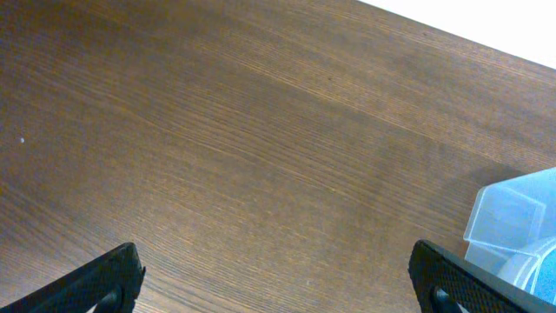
Do I correct left or right to get aligned with the container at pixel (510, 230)? Tell me briefly.
Looks like right.

Advance the TCP 90 millimeters along its approach direction: would it remain short of the container? Reply YES or NO.
YES.

